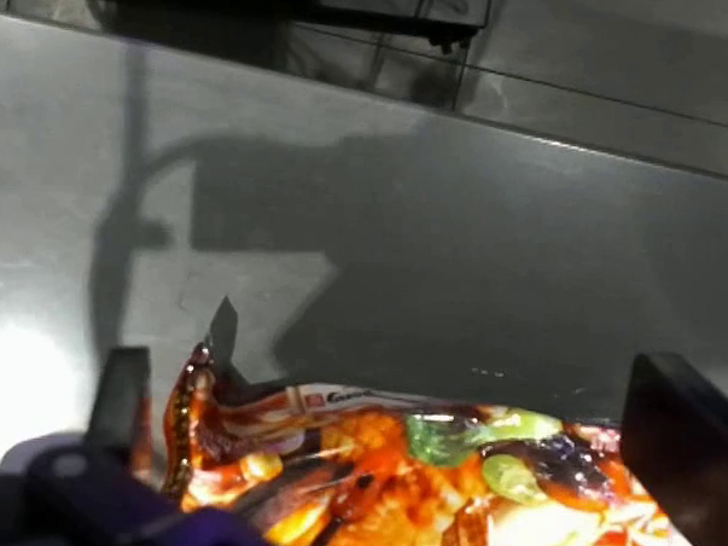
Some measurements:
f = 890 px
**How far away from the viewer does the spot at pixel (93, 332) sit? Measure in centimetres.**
The spot at pixel (93, 332) sits about 27.1 centimetres away.

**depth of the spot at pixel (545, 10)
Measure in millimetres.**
1190 millimetres or so.

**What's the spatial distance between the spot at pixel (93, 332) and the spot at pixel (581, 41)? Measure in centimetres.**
My estimate is 104.9 centimetres.

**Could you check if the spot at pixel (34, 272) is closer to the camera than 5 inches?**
no

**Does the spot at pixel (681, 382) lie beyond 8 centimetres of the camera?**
yes

